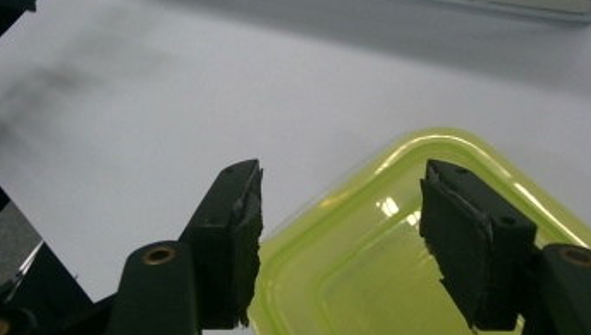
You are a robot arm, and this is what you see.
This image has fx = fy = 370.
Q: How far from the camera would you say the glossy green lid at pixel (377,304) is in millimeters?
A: 175mm
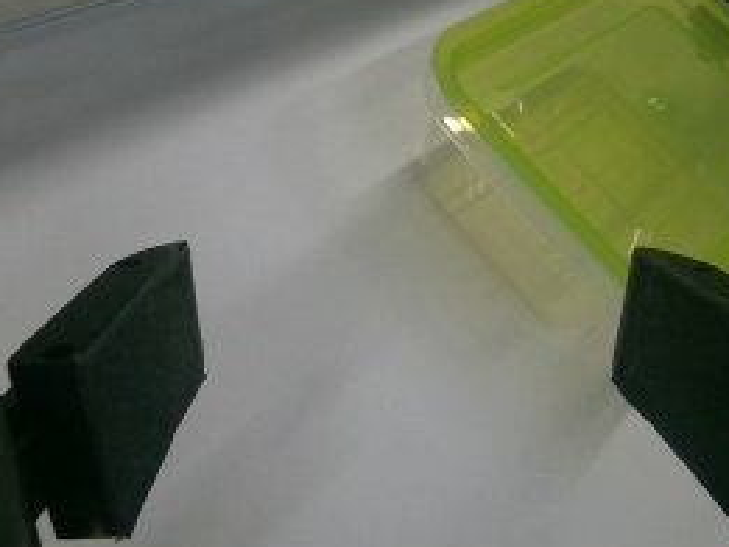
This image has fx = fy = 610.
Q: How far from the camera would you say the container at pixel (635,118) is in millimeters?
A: 203mm
